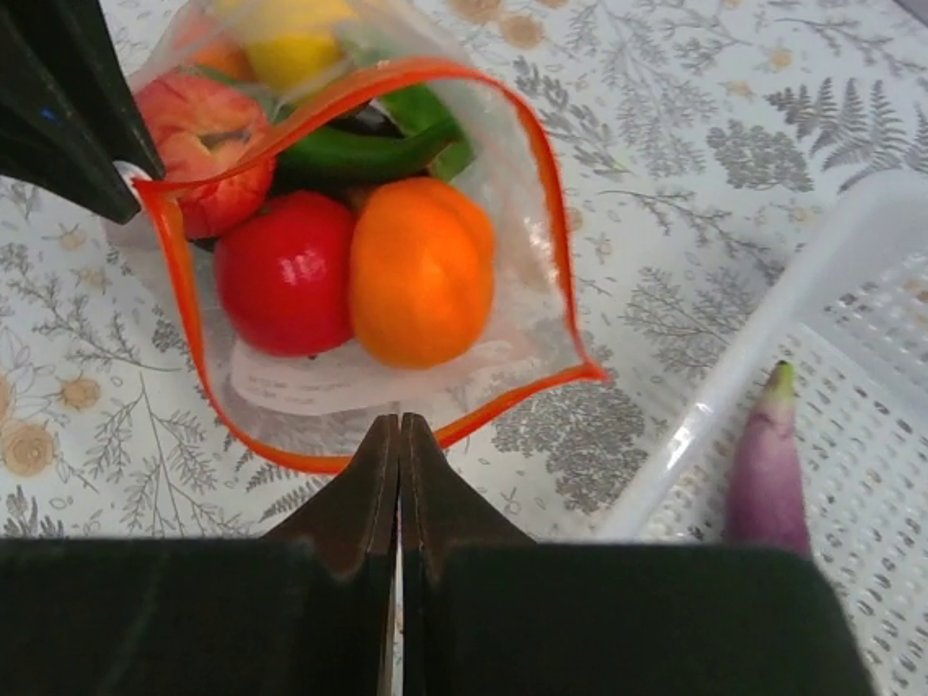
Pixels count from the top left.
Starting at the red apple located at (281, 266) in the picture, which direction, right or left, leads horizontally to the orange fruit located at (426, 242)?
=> right
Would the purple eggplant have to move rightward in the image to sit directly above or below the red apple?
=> no
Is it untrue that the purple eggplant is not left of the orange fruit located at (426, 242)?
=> no
